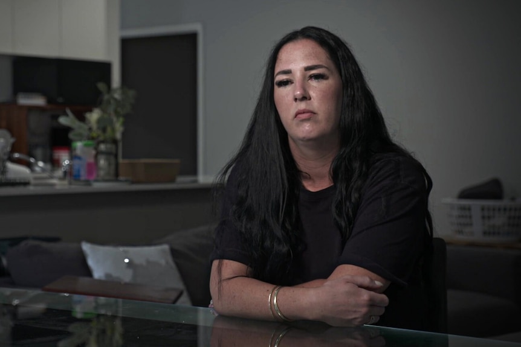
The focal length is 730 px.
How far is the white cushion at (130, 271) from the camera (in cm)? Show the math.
Edge pixels: (81, 242), (190, 305)
Real size ~ 42.0 cm
Apparent size = sqrt((190 - 81)**2 + (305 - 242)**2) = 126 px
Distance from the camera = focal length * real size / apparent size = 730 * 42.0 / 126 = 243.3 cm
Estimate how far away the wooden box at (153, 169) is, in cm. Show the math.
Edge pixels: (118, 170), (179, 170)
Real size ~ 31.1 cm
Apparent size = 179 - 118 = 61 px
Distance from the camera = focal length * real size / apparent size = 730 * 31.1 / 61 = 372.2 cm
